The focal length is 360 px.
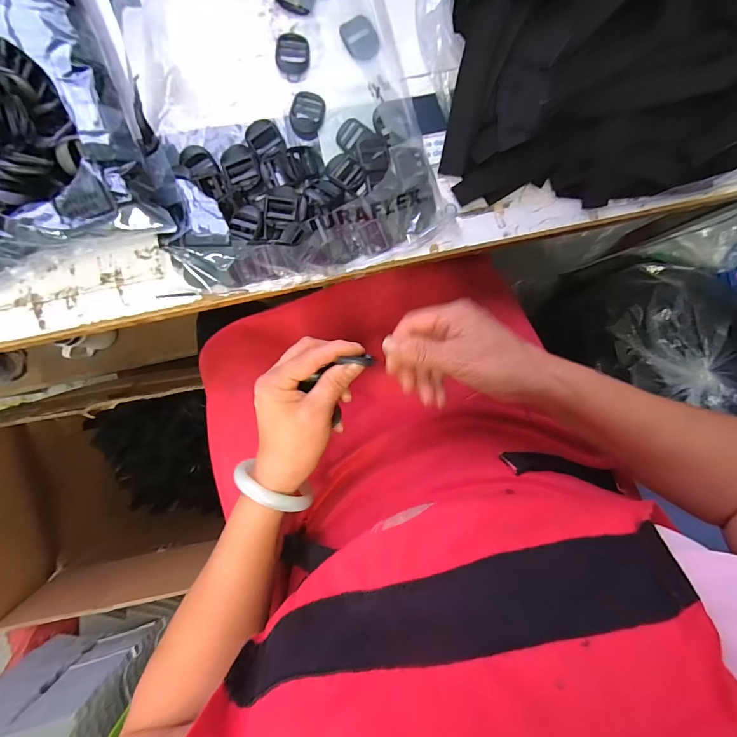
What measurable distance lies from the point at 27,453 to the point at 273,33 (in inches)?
34.22

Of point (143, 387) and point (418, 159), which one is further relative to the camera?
point (143, 387)

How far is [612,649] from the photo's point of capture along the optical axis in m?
0.150

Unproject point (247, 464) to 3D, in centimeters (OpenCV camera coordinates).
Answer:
(-10.3, 8.2, 30.7)

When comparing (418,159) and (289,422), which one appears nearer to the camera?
(289,422)

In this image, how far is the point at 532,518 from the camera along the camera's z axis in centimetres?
22.0

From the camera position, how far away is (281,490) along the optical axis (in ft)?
0.933

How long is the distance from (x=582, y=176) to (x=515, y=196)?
0.063m

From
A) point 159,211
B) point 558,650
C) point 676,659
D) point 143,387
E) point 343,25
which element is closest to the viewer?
point 676,659

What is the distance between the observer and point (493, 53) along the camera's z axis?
12.80 inches

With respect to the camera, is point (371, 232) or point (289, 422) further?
point (371, 232)

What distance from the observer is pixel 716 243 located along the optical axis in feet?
2.203

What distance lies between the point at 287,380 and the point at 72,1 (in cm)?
38.3

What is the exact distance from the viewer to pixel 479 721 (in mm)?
150

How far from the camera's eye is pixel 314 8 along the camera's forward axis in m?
0.353

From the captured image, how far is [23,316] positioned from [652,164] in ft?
1.989

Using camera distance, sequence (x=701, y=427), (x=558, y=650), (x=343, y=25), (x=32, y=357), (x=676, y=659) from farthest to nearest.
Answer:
(x=32, y=357), (x=343, y=25), (x=701, y=427), (x=558, y=650), (x=676, y=659)

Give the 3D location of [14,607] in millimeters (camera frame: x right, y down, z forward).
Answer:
(-632, 425, 646)

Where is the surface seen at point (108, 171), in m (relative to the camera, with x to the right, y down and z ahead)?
(-0.215, -0.163, 0.300)

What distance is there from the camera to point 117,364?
0.917 meters

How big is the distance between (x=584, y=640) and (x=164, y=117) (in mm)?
497

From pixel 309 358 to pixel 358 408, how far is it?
0.151 meters

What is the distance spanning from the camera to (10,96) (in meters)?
0.291
